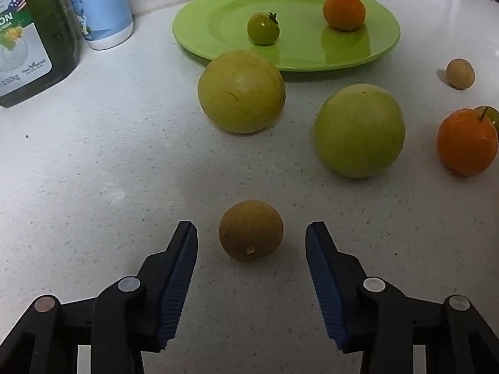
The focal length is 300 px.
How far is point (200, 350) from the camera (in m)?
0.104
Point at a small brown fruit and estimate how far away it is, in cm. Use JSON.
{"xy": [251, 231], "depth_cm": 11.6}
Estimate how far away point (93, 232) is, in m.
0.143
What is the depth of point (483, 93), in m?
0.203
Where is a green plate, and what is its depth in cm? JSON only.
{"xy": [375, 44], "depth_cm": 22.3}
